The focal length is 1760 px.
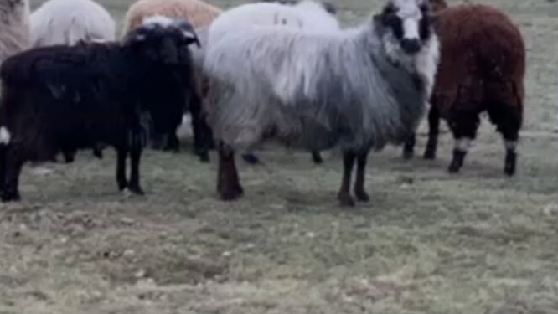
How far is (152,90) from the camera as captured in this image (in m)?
13.1

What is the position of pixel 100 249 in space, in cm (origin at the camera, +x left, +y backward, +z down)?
(113, -1109, 58)

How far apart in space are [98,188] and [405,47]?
2642mm

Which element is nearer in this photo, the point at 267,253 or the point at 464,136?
the point at 267,253

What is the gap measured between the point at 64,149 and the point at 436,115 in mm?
3745

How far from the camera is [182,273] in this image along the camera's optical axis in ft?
35.0

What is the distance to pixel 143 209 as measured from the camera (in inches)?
486

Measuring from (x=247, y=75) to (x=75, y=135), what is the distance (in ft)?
4.34

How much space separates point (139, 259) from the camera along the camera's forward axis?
10892 millimetres

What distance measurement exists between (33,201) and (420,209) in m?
2.80

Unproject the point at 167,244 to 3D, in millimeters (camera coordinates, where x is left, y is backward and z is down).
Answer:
(708, -11244, 556)

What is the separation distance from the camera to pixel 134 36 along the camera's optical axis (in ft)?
43.2

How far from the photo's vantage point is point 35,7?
28.5 metres

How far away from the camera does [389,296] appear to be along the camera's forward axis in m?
10.1

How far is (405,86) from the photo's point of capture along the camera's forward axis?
1277 centimetres

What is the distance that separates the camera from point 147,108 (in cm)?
1311

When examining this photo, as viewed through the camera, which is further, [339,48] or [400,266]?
[339,48]

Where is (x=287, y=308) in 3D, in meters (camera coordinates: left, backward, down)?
(-0.05, -9.69, 0.83)

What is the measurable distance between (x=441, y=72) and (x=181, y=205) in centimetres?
284

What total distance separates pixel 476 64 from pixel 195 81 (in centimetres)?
227
